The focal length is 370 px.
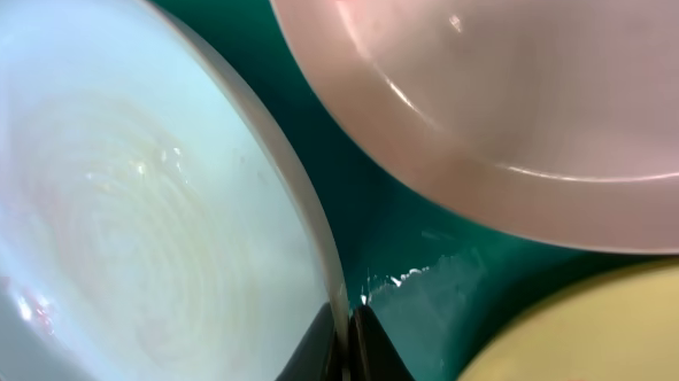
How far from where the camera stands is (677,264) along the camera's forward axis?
0.103m

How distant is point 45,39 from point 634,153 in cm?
17.4

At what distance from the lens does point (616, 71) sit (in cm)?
10.1

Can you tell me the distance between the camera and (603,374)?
0.392ft

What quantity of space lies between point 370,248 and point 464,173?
4.5 cm

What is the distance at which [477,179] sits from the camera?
11.8cm

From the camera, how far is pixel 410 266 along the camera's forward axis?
13.8cm

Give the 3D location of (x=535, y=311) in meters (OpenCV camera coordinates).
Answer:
(0.065, 0.040, 0.123)

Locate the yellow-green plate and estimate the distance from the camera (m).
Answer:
(601,350), 0.117 m

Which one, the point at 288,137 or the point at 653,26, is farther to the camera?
the point at 288,137

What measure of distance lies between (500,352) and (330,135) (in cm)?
9.5

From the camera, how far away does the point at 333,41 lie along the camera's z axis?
0.118 metres

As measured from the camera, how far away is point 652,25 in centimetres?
9.6

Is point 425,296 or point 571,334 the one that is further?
point 425,296

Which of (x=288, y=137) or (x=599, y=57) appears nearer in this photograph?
(x=599, y=57)

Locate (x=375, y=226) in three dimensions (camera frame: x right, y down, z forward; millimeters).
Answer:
(13, 13, 139)

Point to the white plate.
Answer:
(521, 86)

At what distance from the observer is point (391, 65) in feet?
0.392

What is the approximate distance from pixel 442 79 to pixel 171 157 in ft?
0.280
